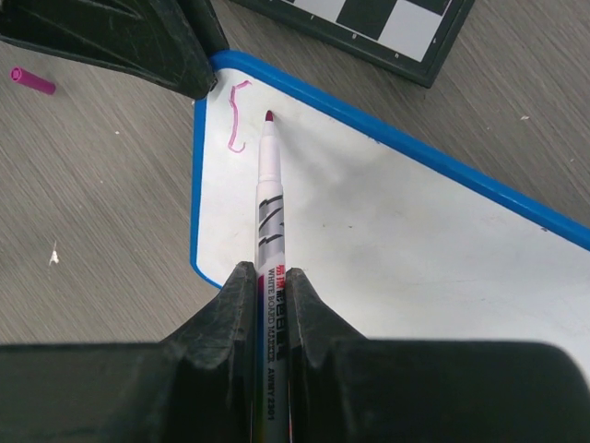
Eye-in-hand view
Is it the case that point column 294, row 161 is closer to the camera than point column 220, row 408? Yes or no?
no
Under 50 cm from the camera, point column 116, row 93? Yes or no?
yes
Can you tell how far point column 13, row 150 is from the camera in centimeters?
35 cm
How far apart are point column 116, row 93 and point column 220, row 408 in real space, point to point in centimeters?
35 cm
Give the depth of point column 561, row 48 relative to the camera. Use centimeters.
31 cm
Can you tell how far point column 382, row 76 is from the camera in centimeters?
32 cm
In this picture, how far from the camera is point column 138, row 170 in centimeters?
34 cm
